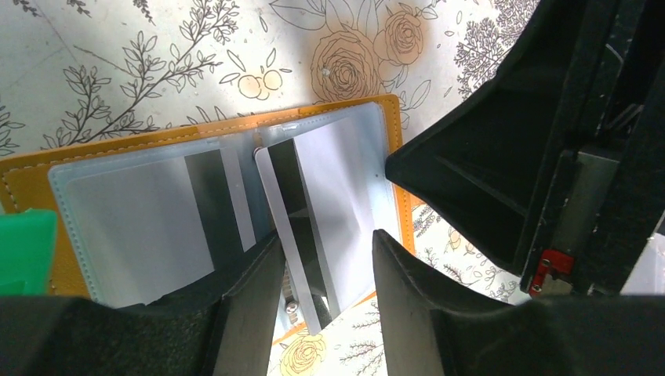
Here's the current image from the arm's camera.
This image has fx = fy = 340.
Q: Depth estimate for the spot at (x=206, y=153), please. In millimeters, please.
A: It's 128mm away.
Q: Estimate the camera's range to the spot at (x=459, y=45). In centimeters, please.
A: About 19.6cm from the camera.
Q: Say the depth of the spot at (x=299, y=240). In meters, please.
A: Around 0.147m.
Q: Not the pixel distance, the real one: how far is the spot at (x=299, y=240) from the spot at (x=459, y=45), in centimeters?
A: roughly 14.7cm
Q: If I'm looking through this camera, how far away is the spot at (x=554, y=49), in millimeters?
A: The depth is 89mm.
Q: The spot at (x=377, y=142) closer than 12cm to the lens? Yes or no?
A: no
